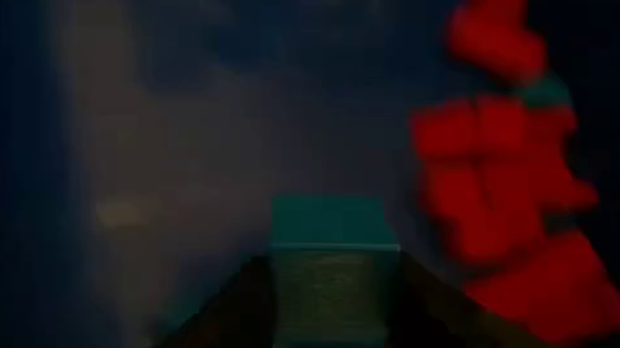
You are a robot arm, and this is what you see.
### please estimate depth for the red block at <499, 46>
Roughly 28.1 centimetres.

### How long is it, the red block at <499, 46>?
Roughly 7.2 centimetres.

